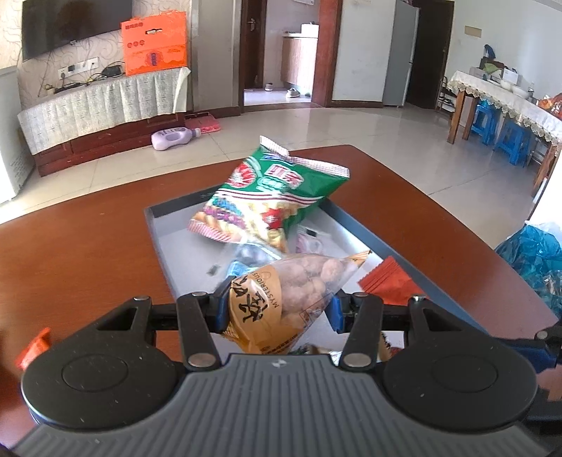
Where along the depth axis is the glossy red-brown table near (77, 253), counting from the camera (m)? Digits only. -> 0.233
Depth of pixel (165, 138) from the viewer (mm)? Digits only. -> 1452
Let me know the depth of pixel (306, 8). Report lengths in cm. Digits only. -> 261.3
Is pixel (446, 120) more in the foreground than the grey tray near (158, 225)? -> No.
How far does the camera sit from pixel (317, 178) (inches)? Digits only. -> 9.4
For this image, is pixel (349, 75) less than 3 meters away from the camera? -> Yes.
